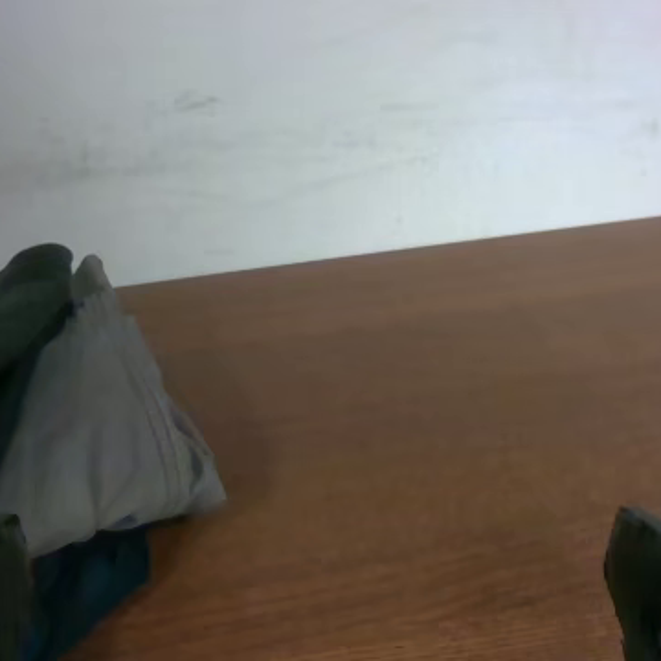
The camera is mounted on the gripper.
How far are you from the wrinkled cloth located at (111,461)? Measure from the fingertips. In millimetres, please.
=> 200 mm
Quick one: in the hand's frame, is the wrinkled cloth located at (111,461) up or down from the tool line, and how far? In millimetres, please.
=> down: 99 mm
